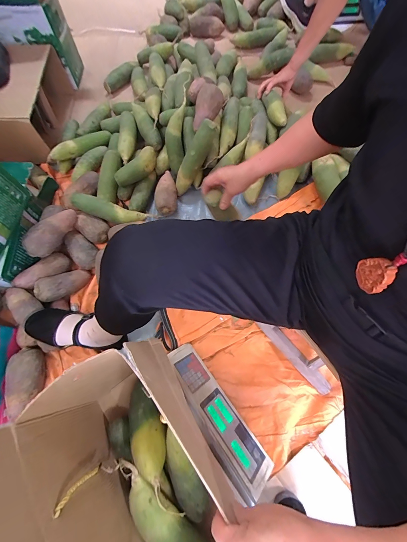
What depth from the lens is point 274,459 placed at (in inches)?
22.32

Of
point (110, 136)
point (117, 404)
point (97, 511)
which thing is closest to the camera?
point (97, 511)

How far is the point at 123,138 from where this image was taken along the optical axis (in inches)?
32.51

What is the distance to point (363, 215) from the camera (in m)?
0.254

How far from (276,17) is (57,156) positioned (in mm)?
1147

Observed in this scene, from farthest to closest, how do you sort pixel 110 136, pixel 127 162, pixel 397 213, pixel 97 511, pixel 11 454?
pixel 110 136
pixel 127 162
pixel 97 511
pixel 11 454
pixel 397 213

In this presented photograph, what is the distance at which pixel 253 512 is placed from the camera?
26.4cm

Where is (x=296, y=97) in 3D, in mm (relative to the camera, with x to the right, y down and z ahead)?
(372, -699, 999)

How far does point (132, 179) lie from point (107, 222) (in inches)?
6.17

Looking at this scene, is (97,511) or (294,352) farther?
(294,352)

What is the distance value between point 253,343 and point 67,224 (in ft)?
2.040

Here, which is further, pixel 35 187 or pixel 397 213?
pixel 35 187

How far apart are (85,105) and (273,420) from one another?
1.305m

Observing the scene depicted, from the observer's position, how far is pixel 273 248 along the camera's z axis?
35.9 centimetres

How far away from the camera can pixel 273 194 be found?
83.9 cm

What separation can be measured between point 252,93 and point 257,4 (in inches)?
20.28

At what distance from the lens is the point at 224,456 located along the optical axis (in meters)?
0.506

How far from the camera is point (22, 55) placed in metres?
0.861

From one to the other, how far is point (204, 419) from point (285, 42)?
1.478 metres

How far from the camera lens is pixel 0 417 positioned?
0.588 meters

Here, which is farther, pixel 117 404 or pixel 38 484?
pixel 117 404

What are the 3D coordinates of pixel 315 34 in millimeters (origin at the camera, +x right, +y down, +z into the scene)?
(336, -706, 744)

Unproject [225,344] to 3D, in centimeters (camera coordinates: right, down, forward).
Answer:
(5.8, 19.8, 66.7)
